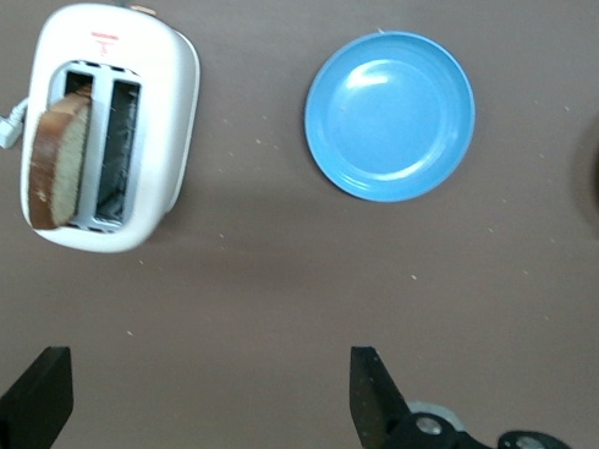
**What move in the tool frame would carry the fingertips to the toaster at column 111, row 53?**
In the end effector's own frame, reaching the toaster at column 111, row 53 takes a move of 102 millimeters to the left, 147 millimeters up and 253 millimeters forward.

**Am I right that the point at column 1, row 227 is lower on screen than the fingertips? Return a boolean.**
False.

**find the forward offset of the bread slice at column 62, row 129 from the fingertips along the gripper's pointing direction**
Looks like 197 millimeters.

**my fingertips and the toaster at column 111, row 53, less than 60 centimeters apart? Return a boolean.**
True

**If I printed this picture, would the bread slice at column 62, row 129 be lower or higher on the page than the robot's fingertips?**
In the picture, the bread slice at column 62, row 129 appears higher than the robot's fingertips.

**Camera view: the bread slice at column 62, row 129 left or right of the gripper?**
From what I can see, left.

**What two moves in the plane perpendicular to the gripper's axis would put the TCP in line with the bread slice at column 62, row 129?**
Move 125 millimeters to the left and 82 millimeters up.

